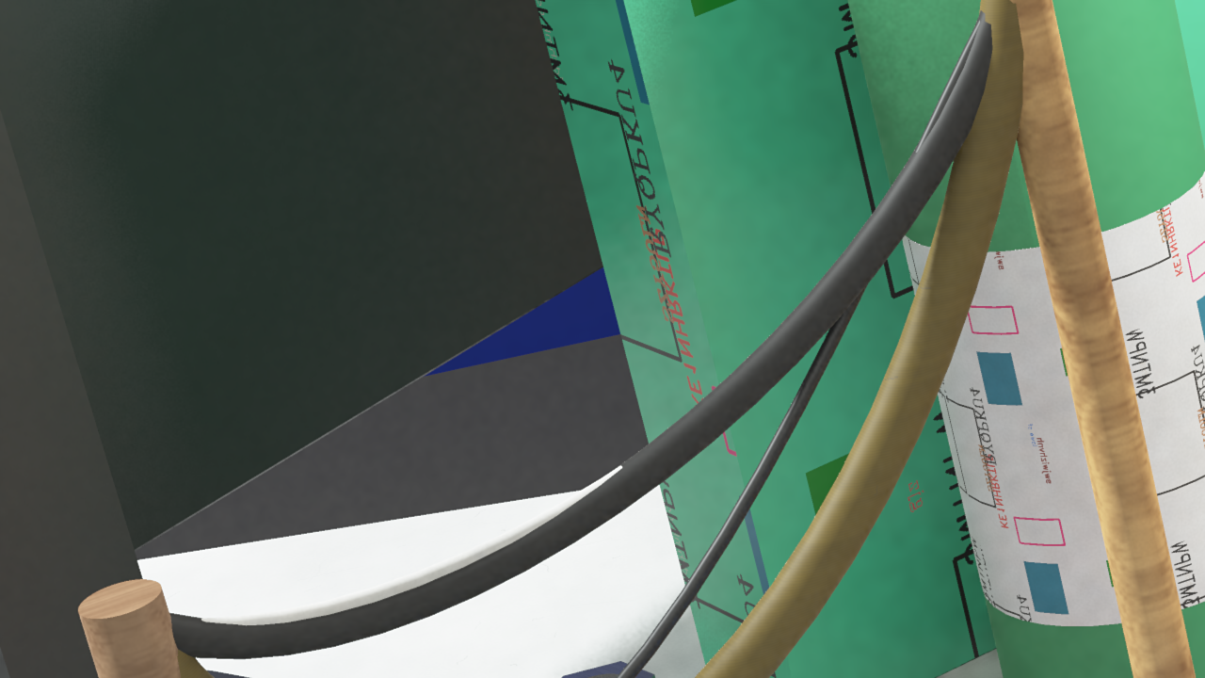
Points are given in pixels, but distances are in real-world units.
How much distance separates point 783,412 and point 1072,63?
156mm

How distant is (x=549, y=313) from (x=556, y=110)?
7.374ft

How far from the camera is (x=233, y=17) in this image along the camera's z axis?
4.222ft

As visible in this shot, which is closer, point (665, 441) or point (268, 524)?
point (665, 441)

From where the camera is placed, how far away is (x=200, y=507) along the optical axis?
1.290 m

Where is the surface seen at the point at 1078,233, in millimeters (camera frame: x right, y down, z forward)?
(103, -23, 906)

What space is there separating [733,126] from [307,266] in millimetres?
181

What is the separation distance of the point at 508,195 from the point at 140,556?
2087 millimetres

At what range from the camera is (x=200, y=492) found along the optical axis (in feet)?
4.231

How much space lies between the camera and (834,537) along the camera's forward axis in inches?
35.84

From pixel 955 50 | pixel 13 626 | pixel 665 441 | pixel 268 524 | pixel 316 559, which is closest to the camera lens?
pixel 665 441

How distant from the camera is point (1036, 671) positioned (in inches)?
47.32

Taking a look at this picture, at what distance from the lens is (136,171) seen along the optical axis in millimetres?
1263

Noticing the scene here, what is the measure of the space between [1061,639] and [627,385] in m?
2.336

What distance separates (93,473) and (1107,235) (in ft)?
1.001

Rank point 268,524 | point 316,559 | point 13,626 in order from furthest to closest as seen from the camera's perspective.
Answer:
point 268,524, point 316,559, point 13,626

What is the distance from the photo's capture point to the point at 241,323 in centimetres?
129.7

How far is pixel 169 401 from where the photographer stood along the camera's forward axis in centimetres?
127.8

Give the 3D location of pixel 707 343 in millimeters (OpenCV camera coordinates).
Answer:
(30, 1, 1207)

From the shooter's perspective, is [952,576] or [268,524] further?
[268,524]

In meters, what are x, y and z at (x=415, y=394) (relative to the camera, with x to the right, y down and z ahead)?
(-0.162, 0.048, 3.627)

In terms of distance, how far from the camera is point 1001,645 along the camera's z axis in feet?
3.993
